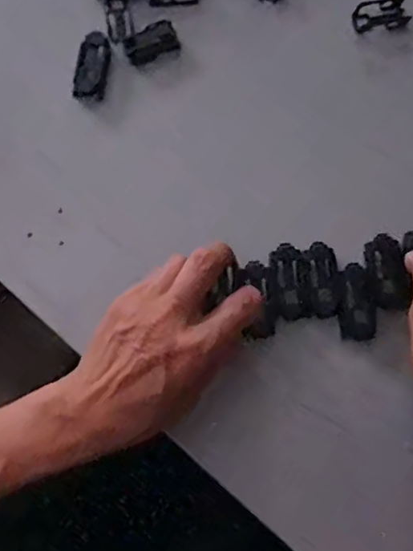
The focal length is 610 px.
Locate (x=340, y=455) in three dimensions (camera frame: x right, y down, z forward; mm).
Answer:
(87, 118, 399)

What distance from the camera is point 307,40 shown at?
0.47m

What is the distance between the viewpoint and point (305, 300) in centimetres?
41.2

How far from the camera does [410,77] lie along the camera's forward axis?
0.46 metres

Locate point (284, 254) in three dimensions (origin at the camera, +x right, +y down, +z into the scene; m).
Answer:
(0.052, -0.014, 0.412)

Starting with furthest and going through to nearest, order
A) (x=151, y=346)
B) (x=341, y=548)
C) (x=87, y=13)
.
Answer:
(x=87, y=13) → (x=341, y=548) → (x=151, y=346)

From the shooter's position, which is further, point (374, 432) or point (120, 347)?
point (374, 432)

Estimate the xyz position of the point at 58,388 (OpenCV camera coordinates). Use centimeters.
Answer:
(-8.9, 6.8, 35.8)

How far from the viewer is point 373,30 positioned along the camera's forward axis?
1.532 feet

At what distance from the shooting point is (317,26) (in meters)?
0.47

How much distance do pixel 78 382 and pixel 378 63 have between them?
0.32 metres

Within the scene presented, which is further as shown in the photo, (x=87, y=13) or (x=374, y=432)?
(x=87, y=13)

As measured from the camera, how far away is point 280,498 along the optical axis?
400 mm

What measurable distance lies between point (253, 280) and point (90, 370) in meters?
0.13

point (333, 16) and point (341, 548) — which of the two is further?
point (333, 16)

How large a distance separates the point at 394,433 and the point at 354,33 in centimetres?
29.5

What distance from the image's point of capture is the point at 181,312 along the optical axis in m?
0.34

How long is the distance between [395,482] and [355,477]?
0.080 feet

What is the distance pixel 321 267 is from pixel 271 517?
0.17m

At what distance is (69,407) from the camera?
344mm

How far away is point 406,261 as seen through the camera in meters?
0.40

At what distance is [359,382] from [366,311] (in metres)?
0.05

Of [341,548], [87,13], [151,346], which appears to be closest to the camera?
[151,346]
